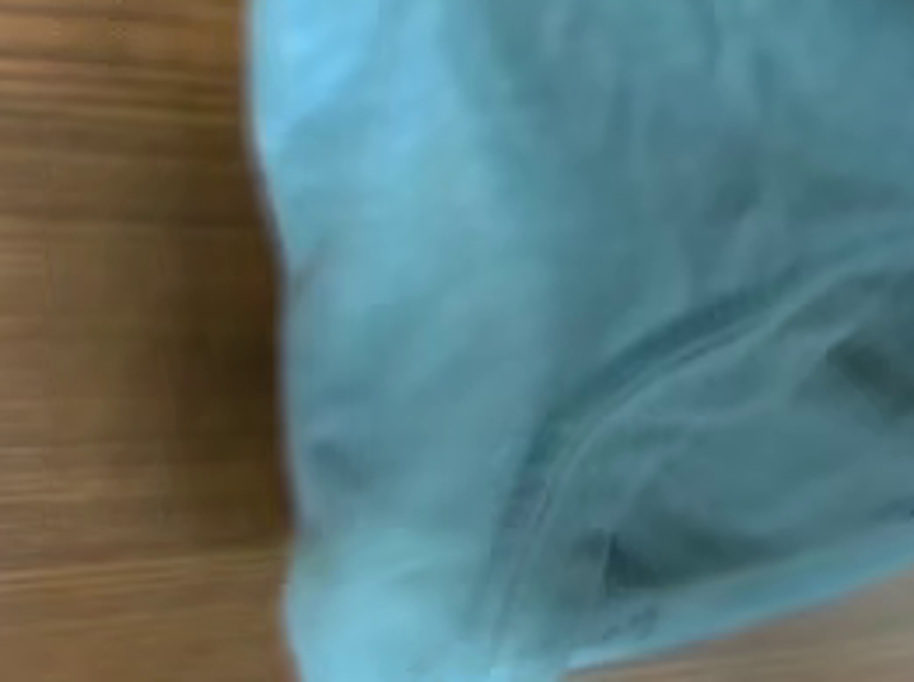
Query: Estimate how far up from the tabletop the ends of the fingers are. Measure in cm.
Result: Roughly 8.9 centimetres.
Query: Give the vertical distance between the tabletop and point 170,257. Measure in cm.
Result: Roughly 0.0 centimetres.
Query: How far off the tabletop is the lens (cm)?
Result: Roughly 14.7 centimetres.
